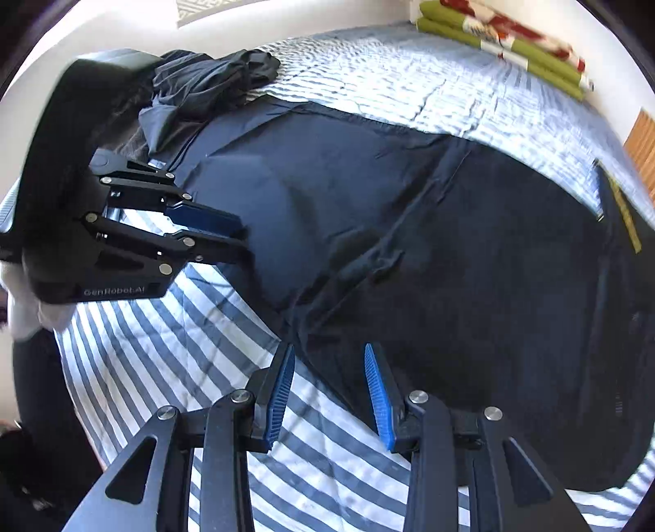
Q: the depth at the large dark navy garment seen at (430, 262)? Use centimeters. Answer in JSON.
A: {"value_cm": 16.7}
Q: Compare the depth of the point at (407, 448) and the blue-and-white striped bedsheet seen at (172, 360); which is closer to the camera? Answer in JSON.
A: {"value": "point at (407, 448)"}
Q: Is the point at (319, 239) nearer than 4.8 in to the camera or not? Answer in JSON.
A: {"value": false}
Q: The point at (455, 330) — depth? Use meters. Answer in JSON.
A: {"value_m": 0.148}
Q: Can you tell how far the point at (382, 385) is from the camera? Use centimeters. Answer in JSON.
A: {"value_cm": 8.6}
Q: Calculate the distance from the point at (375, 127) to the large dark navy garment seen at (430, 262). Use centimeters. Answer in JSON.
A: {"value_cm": 18.0}
